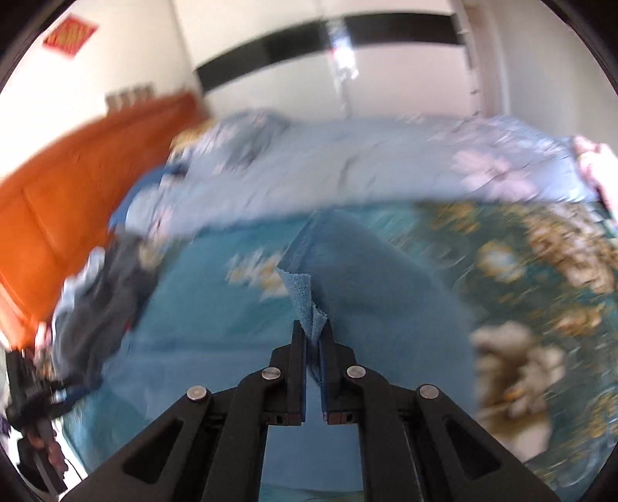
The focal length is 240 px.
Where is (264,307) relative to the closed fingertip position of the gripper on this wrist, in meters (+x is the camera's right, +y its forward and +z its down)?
(-0.067, 0.226, 0.027)

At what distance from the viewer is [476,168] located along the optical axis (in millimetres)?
387

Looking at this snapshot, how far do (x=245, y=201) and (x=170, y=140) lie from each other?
97.3 cm

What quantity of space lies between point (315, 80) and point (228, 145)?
931 millimetres

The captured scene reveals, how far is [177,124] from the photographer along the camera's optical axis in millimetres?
1095

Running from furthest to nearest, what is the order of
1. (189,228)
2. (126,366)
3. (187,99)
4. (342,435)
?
(187,99) → (189,228) → (126,366) → (342,435)

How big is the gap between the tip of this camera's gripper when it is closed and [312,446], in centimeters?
14.9

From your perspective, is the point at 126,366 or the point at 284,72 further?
the point at 284,72

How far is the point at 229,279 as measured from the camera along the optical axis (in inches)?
17.07

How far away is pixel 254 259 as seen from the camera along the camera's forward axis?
0.46m

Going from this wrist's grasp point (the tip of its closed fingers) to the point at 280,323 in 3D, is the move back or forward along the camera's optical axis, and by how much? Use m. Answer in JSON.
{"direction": "forward", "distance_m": 0.192}

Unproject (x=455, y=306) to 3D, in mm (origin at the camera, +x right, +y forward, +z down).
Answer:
(186, 255, 51)

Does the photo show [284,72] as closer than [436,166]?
No

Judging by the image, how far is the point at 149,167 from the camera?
0.93m

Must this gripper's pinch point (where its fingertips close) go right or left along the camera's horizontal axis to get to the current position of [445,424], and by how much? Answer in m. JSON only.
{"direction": "right", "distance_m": 0.040}

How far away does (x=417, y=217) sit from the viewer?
410 millimetres

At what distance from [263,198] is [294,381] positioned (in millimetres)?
521

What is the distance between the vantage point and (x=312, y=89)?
1.33 meters

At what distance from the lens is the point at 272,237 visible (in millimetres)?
503

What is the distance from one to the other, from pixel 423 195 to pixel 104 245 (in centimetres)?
111.0

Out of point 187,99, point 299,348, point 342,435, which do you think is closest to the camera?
point 299,348

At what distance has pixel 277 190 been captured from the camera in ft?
1.78

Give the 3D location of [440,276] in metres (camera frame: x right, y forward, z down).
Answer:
(0.186, 0.297, 0.015)

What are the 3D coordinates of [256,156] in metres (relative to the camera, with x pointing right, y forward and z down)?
(-0.248, 1.031, -0.524)

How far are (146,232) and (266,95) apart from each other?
1.37 metres

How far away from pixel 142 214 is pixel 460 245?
91.5cm

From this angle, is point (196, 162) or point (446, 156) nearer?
point (446, 156)
